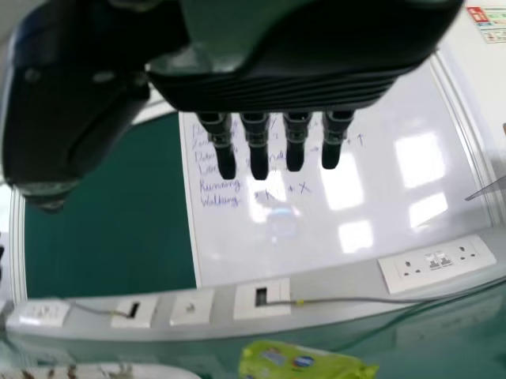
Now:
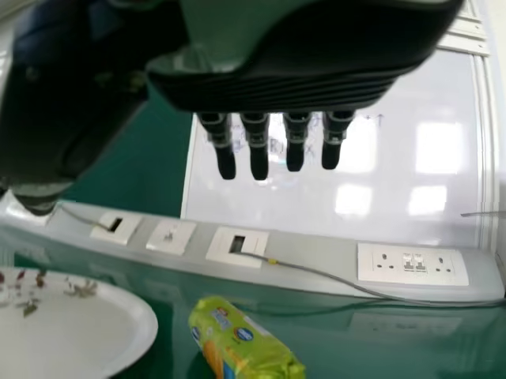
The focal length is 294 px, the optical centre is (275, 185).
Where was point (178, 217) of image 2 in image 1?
[194, 287]
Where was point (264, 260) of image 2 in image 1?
[292, 303]
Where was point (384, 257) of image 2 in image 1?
[408, 264]
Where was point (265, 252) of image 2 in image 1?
[291, 296]
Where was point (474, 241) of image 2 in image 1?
[486, 221]
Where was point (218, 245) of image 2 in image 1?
[242, 302]
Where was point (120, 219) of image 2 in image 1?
[137, 304]
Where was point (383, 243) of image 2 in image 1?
[403, 252]
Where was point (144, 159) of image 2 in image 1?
[146, 239]
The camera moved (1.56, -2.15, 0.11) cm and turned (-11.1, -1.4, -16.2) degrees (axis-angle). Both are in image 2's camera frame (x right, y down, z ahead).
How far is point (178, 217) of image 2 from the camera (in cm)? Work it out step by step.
Match in image 1: (194, 287)
Lens distortion: too large to triangulate
Depth ≈ 57.0 cm
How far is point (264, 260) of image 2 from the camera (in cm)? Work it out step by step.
Match in image 1: (292, 303)
Lens distortion: too large to triangulate
Depth ≈ 50.4 cm
